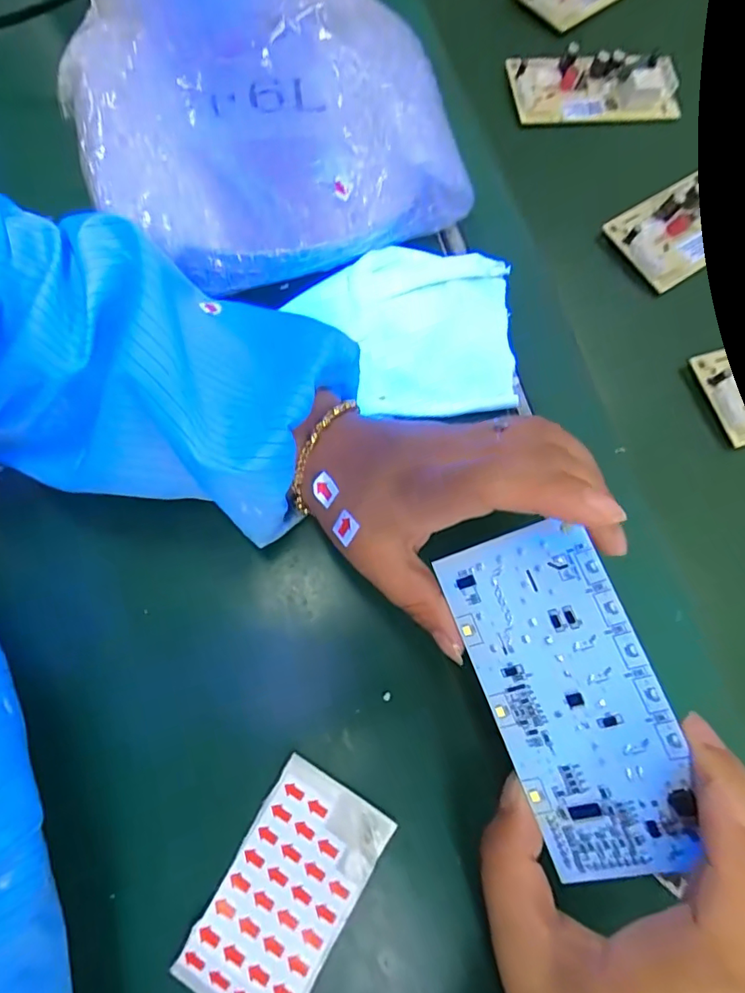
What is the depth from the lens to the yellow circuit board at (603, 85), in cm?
36.2
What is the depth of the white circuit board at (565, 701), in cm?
18.0
